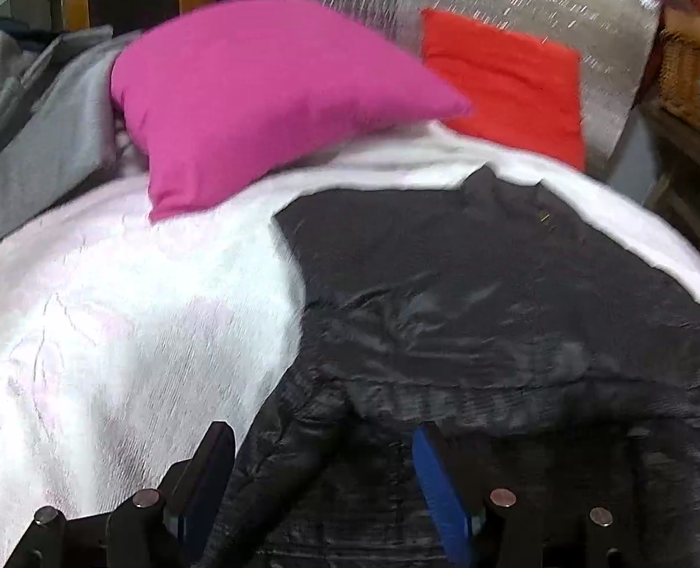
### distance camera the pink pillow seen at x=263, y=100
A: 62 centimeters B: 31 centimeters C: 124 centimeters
B

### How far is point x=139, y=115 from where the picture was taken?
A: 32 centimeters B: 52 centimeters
A

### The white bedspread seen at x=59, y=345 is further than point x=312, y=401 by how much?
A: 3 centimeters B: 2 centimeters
A

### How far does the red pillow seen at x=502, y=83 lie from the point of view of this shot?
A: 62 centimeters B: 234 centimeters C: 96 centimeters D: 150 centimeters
A

